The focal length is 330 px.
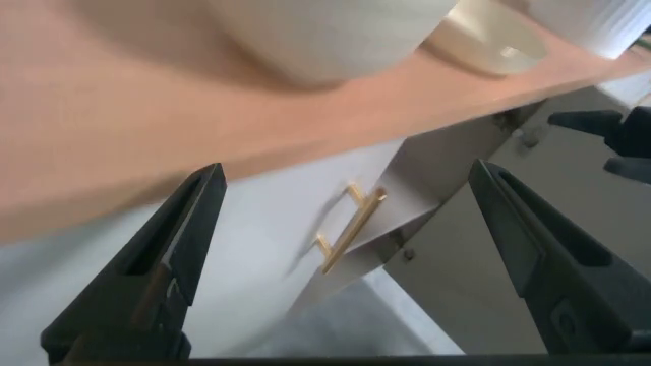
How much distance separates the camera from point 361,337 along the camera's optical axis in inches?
38.11

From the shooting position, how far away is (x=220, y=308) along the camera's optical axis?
0.523m

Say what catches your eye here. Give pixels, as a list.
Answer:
- brass handle (351, 226)
- white cabinet door (264, 219)
- pale ribbed bowl (326, 36)
- shallow dish (488, 46)
- wooden bench (102, 132)

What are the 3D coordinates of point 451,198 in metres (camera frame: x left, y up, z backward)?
(-0.292, -0.028, -0.770)

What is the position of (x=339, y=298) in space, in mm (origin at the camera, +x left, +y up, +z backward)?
(-43, -342, -1014)

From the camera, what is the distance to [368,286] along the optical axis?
1.077 metres

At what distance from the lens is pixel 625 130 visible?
0.358 metres

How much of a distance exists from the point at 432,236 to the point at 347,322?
1.227ft

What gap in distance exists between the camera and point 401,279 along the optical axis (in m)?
0.950

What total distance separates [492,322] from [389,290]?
13.70 inches

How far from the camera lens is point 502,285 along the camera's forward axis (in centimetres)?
75.5

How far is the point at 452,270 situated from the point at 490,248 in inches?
4.93

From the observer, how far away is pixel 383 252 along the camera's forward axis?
0.957 metres

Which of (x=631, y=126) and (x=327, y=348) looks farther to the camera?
(x=327, y=348)

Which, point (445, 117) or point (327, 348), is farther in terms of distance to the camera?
point (327, 348)

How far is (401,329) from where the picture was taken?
1.027 m

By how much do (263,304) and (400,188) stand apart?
0.398 meters
